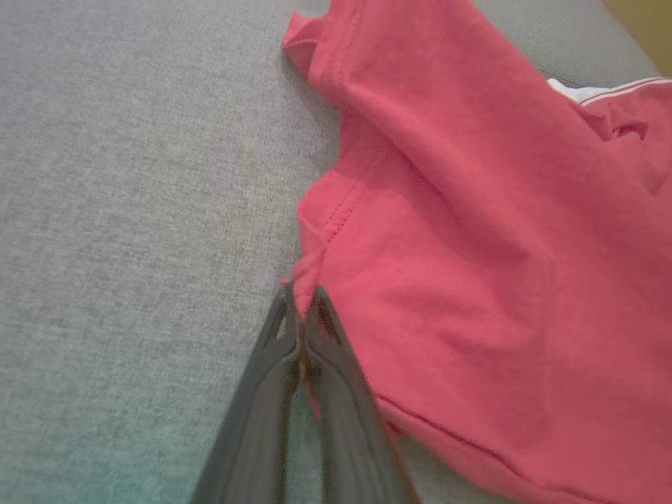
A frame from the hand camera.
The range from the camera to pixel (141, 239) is 108 millimetres.
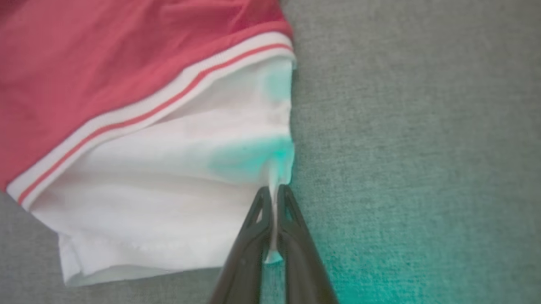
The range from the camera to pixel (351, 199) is 92 millimetres.
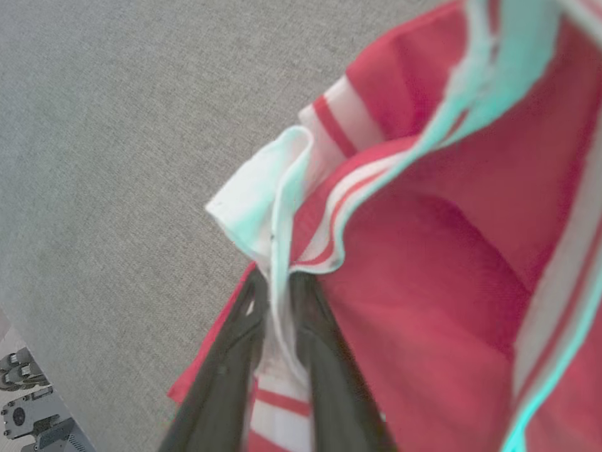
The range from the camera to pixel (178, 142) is 162 millimetres.
